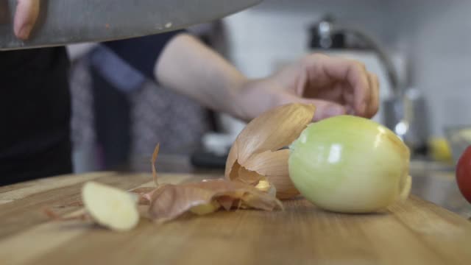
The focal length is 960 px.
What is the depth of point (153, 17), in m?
0.682
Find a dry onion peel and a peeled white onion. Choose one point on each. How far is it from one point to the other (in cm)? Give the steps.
Dry onion peel: pixel (207, 199), depth ~ 57.2 cm
Peeled white onion: pixel (350, 165), depth ~ 57.5 cm
Difference across the image ~ 8.8 cm
Depth difference = 57.5 - 57.2 = 0.3 cm
Total distance = sqrt(difference across the image**2 + depth difference**2) = sqrt(8.8**2 + 0.3**2) = 8.8 cm
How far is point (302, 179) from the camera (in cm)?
59.4
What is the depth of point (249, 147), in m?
0.638
